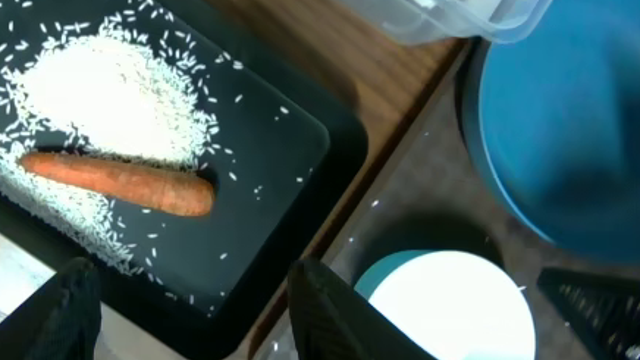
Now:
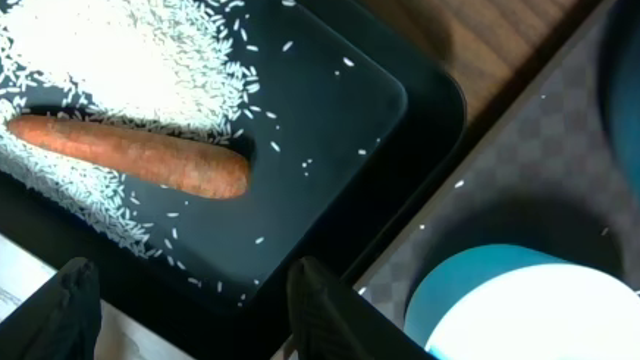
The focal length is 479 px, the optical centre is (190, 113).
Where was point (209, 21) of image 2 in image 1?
[179, 80]
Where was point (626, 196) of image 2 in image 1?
[496, 209]
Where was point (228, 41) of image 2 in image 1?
[194, 95]
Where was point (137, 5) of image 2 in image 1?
[126, 67]
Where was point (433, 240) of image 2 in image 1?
[361, 250]
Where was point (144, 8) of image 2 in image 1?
[131, 69]
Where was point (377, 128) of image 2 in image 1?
[309, 160]
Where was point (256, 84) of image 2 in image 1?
[216, 127]
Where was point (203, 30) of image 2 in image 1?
[175, 86]
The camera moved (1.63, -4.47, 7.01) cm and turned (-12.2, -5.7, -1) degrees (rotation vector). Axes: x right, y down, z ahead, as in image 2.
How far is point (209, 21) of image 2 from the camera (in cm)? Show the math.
Match in image 1: (179, 80)
Lens distortion: small
Corrected for the turn = (179, 80) rotated by (12.2, 5.7, 1) degrees = (229, -26)
Disparity in y = -26 - 21 = -47 px
Pixels from centre = -26 - 113 = -139 px
Depth = (focal length * move down - pixels from centre * move ahead) / disparity = (479 * (-4.47) - (-139) * 7.01) / (-47) = (-2141.13 - (-974.39)) / (-47) = -1166.74 / (-47) = 24.8 cm
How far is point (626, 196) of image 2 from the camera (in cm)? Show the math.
Match in image 1: (496, 209)
Lens distortion: small
Corrected for the turn = (496, 209) rotated by (12.2, 5.7, 1) degrees = (559, 115)
Disparity in y = 115 - 196 = -81 px
Pixels from centre = 115 - 113 = 2 px
Depth = (focal length * move down - pixels from centre * move ahead) / disparity = (479 * (-4.47) - 2 * 7.01) / (-81) = (-2141.13 - 14.02) / (-81) = -2155.15 / (-81) = 26.6 cm
